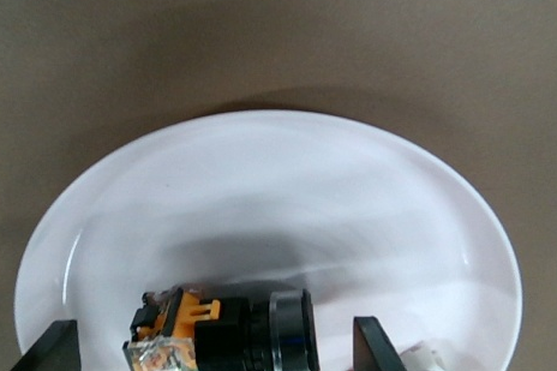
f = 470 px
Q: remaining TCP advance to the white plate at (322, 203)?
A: 7 millimeters
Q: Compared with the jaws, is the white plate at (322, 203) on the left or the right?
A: right
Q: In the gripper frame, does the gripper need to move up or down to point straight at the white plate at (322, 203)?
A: up
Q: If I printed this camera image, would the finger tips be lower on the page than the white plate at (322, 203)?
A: yes
